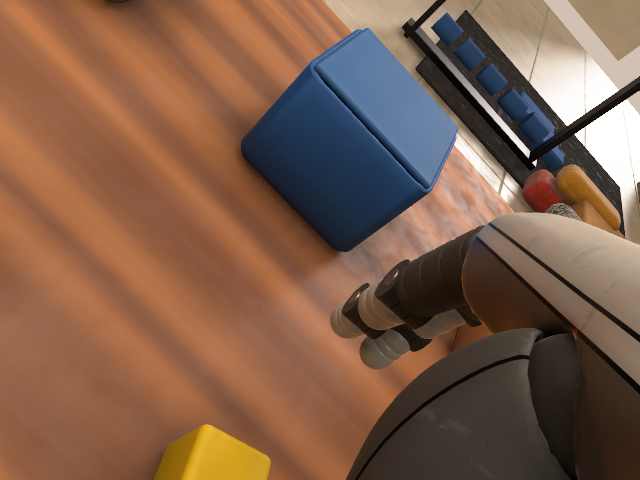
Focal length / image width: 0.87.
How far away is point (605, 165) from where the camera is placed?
3.96m

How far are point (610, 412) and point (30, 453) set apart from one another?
17.6 cm

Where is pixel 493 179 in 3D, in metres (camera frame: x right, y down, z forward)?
(0.782, -0.273, 2.519)

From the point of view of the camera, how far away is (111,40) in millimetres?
297

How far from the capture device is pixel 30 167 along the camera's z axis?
229 millimetres

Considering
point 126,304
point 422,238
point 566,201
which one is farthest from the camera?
point 566,201

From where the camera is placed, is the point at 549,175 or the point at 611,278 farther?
the point at 549,175

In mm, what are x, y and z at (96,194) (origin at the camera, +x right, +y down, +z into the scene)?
(-97, -20, 243)

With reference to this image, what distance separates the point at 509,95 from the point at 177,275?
2.70 m

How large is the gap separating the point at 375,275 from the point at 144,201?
0.15 metres

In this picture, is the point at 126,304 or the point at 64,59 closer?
the point at 126,304

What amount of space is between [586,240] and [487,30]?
13.353ft

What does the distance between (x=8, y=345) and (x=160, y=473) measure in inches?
2.67

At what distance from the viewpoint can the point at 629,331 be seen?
70 mm

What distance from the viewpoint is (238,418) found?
9.14 inches

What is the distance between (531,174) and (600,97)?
115.57 inches

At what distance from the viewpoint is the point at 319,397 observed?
26.5cm

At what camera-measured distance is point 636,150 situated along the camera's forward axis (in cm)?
494.4

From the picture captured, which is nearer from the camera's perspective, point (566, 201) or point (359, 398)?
point (359, 398)

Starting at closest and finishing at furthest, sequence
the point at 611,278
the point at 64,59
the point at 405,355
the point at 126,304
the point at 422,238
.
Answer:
the point at 611,278 < the point at 126,304 < the point at 64,59 < the point at 405,355 < the point at 422,238

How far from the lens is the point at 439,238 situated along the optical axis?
0.41m

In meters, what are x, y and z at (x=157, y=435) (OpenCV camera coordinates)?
(-0.060, 0.072, 0.207)

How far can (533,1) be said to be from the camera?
17.737 feet
